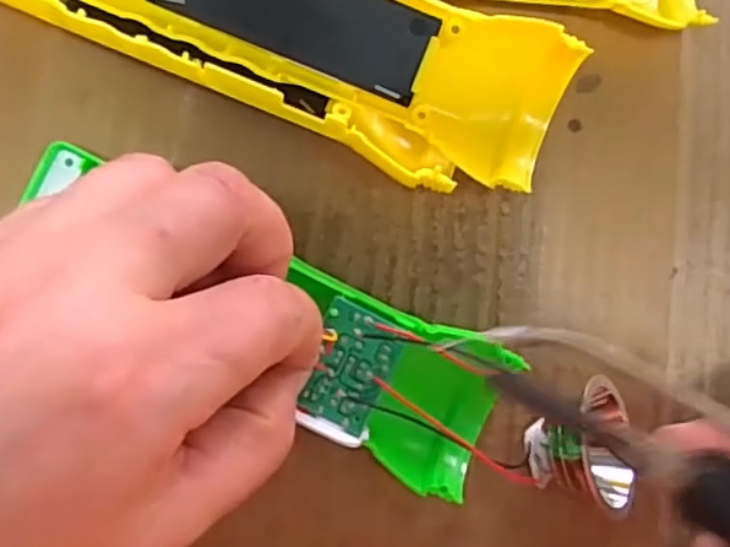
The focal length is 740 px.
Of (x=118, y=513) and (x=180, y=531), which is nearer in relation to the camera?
(x=118, y=513)

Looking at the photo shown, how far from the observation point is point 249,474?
19.5cm

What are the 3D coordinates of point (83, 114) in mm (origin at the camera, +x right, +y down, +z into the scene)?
(-93, -53, 254)

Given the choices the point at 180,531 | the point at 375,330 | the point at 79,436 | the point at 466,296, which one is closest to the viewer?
the point at 79,436

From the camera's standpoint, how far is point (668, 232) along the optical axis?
267mm

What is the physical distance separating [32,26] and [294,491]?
17.8cm

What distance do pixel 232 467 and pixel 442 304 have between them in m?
0.098

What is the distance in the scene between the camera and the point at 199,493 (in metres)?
0.183

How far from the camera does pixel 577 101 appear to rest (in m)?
0.264

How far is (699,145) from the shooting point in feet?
0.878

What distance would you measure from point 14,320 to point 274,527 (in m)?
0.139

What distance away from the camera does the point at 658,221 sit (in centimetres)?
26.7

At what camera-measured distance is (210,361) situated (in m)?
0.162

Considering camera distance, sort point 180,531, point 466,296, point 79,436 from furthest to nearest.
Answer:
1. point 466,296
2. point 180,531
3. point 79,436

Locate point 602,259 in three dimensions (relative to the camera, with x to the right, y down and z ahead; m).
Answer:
(0.087, -0.005, 0.266)

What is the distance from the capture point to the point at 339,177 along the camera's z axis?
26.0 centimetres

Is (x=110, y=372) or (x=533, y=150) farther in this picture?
(x=533, y=150)

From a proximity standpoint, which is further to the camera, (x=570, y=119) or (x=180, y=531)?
(x=570, y=119)

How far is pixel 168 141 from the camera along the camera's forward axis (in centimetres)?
25.7

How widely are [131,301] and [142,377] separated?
16mm

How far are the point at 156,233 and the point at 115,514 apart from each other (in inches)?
2.23

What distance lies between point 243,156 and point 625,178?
13.8 cm

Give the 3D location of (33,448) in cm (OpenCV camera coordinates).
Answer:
(-6.0, 3.1, 14.3)
